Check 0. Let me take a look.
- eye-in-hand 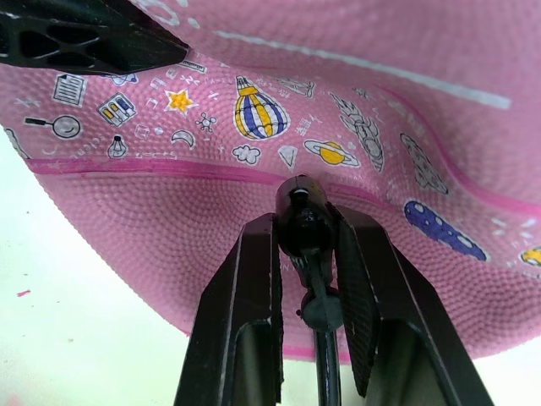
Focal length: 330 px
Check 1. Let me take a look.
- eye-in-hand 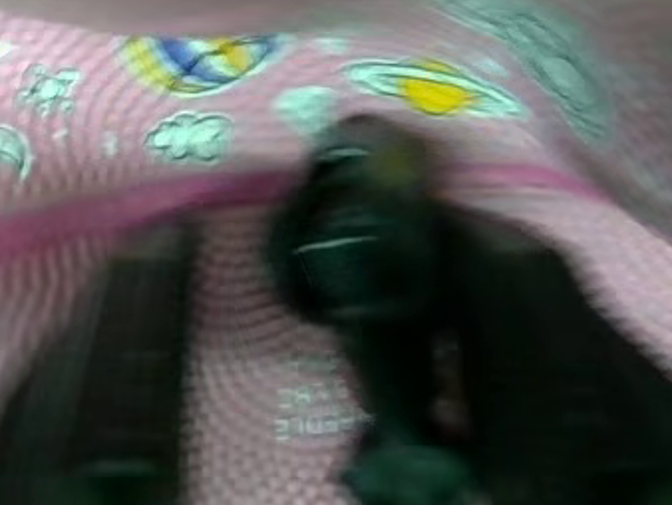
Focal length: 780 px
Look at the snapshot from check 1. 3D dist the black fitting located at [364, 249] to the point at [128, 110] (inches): 1.5
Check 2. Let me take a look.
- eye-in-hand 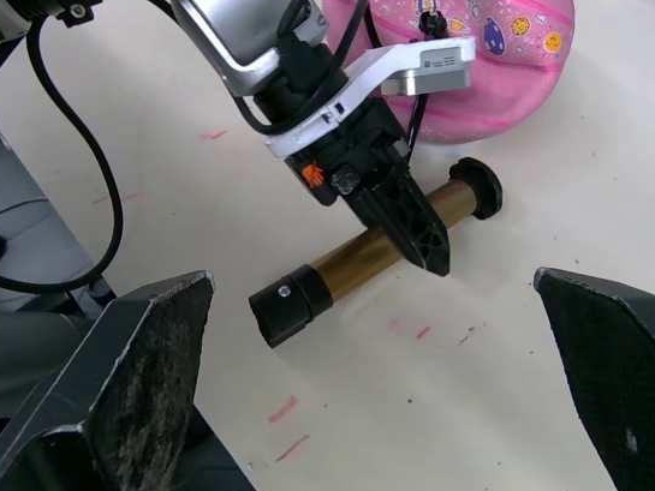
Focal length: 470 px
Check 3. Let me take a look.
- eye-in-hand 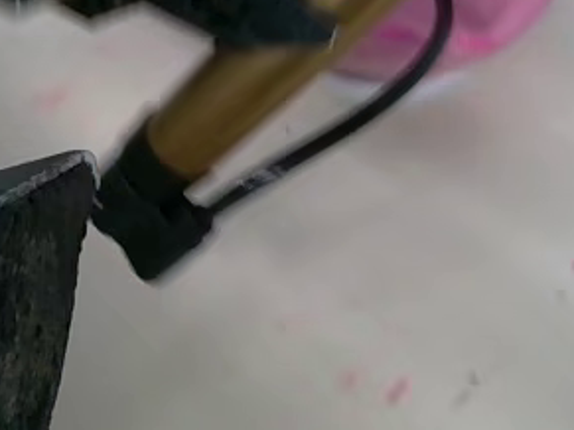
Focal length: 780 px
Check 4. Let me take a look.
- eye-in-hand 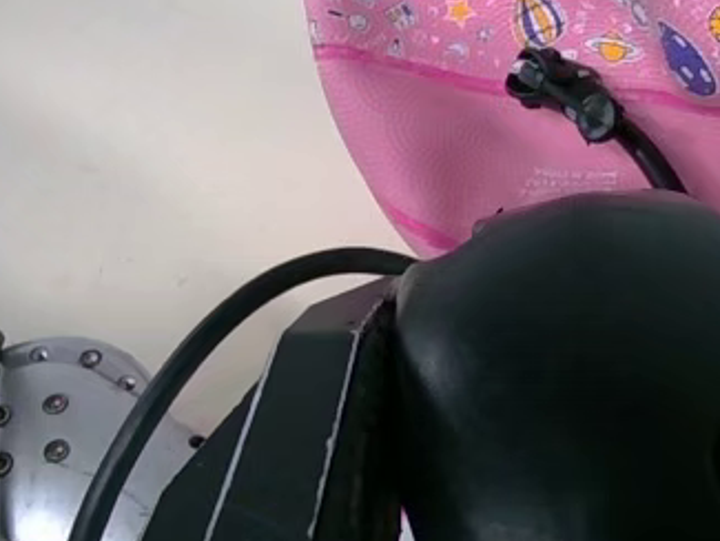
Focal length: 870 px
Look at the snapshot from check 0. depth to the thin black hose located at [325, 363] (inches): 3.9
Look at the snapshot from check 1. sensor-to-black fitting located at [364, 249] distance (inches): 3.6
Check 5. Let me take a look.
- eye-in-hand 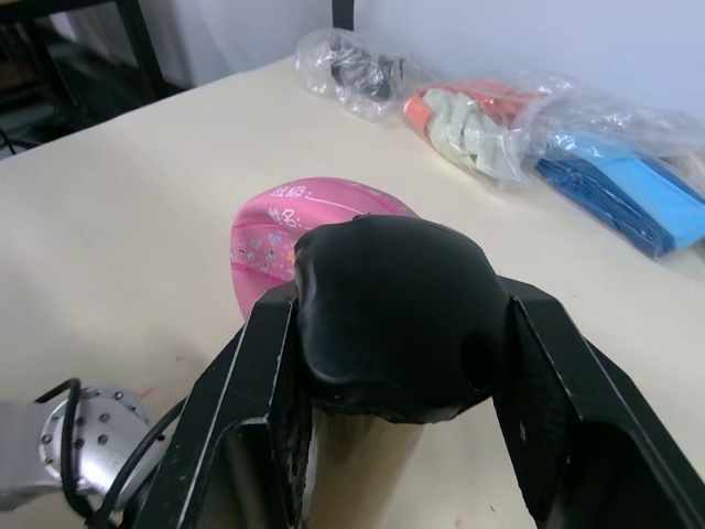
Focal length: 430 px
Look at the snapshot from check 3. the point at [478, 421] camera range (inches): 12.1
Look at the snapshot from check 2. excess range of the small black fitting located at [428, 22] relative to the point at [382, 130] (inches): 3.4
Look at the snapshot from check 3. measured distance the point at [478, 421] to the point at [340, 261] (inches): 3.4
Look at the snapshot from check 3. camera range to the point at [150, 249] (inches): 10.7
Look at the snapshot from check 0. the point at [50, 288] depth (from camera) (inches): 7.2
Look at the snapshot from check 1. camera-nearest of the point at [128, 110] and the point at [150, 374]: point at [150, 374]
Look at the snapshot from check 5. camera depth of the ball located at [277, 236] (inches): 14.2
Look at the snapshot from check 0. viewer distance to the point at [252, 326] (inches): 2.4
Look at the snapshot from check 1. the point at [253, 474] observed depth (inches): 3.9
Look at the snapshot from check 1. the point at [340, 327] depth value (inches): 3.7
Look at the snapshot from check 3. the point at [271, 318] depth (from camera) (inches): 13.0
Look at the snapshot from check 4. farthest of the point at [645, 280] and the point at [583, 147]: point at [583, 147]
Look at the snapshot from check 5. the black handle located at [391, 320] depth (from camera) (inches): 2.6
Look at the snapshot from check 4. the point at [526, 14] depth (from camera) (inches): 11.3
